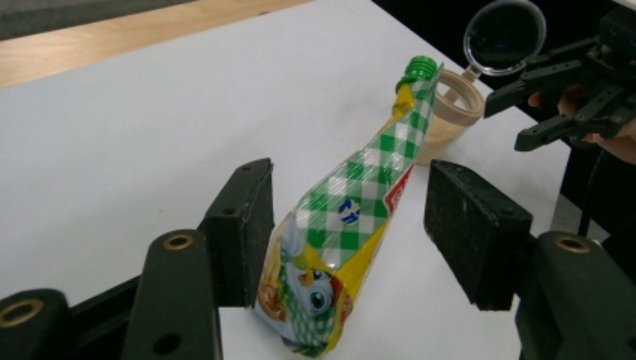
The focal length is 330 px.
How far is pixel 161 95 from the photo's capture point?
33.9 centimetres

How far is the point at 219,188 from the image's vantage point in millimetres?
299

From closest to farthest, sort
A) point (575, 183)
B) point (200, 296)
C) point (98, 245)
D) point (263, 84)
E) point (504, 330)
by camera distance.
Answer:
1. point (200, 296)
2. point (98, 245)
3. point (504, 330)
4. point (263, 84)
5. point (575, 183)

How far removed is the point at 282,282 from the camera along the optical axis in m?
0.219

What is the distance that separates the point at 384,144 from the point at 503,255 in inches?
2.12

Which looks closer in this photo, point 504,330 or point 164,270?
point 164,270

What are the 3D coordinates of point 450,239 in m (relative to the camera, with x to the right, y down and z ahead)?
(0.037, 0.017, 0.092)

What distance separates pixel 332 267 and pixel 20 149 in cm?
29.5

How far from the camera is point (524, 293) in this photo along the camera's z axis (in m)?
0.072

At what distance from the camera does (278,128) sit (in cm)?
36.8

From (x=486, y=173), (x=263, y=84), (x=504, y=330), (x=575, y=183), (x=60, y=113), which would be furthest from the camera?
(x=575, y=183)

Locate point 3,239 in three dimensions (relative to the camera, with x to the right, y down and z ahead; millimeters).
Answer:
(-215, 40, 221)

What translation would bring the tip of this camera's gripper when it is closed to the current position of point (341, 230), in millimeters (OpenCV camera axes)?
(-2, 14, -7)

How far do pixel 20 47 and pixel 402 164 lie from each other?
1.410 feet

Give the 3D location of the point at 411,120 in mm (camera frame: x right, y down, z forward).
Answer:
(40, -25, 139)

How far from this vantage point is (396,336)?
10.89 inches

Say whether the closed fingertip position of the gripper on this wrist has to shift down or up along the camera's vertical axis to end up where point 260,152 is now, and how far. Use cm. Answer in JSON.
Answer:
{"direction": "up", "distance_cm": 3.1}

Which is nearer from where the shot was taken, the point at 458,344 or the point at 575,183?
the point at 458,344

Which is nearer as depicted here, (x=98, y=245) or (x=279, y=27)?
(x=98, y=245)

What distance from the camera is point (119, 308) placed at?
0.214 ft

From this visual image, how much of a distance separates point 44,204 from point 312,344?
0.730 ft

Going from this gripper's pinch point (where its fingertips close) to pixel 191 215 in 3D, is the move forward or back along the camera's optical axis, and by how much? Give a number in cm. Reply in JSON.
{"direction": "forward", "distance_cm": 16.4}

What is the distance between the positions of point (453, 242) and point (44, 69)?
1.381ft

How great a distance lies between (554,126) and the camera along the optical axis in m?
0.258

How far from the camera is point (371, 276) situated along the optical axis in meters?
0.301

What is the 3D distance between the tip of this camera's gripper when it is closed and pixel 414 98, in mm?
77

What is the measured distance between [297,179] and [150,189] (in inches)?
5.35
